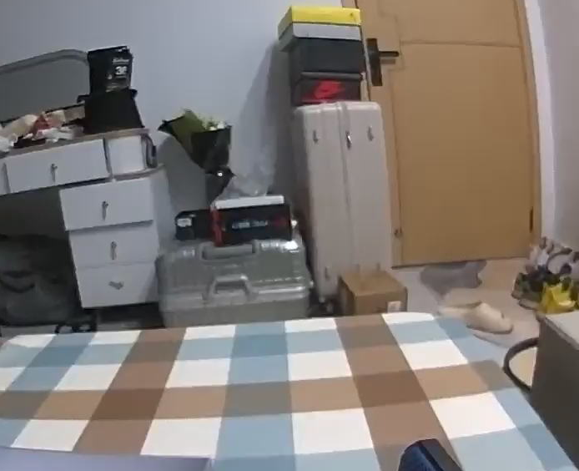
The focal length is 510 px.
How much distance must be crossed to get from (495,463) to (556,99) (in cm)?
228.6

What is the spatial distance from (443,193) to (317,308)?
916 mm

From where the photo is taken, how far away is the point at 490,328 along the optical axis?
1.552 meters

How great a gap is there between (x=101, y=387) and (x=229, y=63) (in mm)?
1835

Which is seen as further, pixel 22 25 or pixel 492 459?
pixel 22 25

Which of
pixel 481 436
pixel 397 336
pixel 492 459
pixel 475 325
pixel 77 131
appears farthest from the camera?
pixel 77 131

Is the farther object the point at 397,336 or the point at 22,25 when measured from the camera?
the point at 22,25

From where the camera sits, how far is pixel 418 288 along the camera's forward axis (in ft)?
6.740

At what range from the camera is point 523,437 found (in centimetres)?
37.0

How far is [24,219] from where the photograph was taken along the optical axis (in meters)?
2.102

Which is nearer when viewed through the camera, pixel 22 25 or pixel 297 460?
pixel 297 460

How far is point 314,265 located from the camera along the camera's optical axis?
1785 mm

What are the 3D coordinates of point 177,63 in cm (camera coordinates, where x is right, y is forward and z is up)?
(-45.2, 208.1, 74.0)

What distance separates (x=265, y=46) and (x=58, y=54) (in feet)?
2.897

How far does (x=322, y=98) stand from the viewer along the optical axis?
5.892ft

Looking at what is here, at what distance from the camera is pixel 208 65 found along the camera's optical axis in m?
2.096

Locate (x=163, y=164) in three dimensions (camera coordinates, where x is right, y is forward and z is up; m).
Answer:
(-0.520, 2.113, 0.302)

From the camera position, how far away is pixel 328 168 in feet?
5.621

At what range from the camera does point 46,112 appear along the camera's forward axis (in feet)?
6.525

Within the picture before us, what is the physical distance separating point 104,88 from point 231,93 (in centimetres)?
59.3

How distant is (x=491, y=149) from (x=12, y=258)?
2.170m

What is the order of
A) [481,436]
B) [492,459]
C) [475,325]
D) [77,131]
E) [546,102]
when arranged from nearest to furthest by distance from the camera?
[492,459] < [481,436] < [475,325] < [77,131] < [546,102]

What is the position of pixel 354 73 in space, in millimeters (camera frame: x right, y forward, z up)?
(250, 1789, 579)
